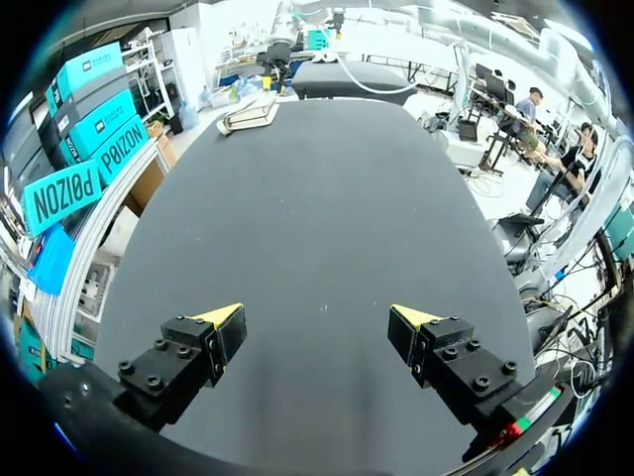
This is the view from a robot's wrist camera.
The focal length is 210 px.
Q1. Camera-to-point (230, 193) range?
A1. 36.2 centimeters

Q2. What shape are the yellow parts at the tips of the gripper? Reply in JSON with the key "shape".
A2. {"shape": "triangular"}

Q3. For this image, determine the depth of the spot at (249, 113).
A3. 50.8 centimeters

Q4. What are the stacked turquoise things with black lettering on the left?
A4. Cardboard boxes

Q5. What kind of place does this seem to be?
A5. A cluttered lab or workshop

